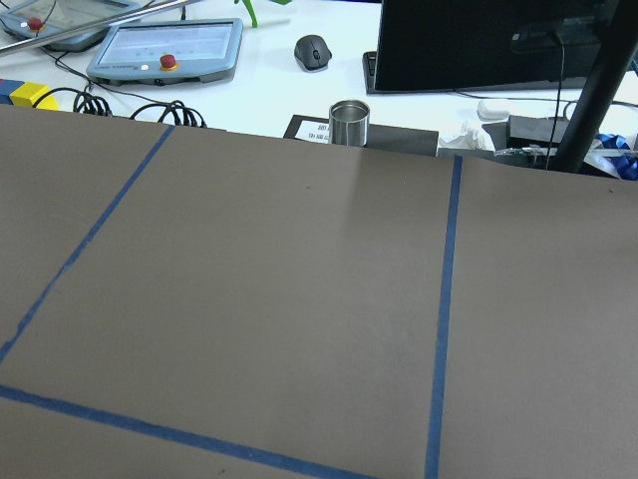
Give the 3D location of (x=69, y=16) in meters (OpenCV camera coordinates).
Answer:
(-0.577, -0.509, 1.056)

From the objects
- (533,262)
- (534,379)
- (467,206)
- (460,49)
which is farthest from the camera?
(460,49)

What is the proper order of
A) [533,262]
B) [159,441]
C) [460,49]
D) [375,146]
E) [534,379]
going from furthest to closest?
[375,146], [460,49], [533,262], [534,379], [159,441]

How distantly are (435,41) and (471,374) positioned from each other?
40.4cm

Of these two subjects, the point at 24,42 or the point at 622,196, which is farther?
the point at 24,42

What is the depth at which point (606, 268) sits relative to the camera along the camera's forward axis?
0.48m

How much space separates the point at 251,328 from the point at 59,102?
70.5 cm

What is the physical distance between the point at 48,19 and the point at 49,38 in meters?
0.12

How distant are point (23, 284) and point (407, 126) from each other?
619 millimetres

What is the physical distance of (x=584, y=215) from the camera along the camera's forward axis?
20.70 inches

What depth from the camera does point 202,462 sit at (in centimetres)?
36.5

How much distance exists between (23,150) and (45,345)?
0.33 meters

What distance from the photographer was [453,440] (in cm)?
37.2

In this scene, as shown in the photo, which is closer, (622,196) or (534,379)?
(534,379)

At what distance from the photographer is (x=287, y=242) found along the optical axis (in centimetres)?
51.1

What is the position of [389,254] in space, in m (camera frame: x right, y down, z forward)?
(0.074, 0.018, 0.497)

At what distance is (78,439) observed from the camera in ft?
1.24

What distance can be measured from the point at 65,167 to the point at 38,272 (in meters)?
0.17

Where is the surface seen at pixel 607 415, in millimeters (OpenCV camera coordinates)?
(239, 147, 381)

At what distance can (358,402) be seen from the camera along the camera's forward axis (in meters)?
0.39

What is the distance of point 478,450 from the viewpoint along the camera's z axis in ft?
1.20

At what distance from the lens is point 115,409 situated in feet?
1.29

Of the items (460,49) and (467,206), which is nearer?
(467,206)
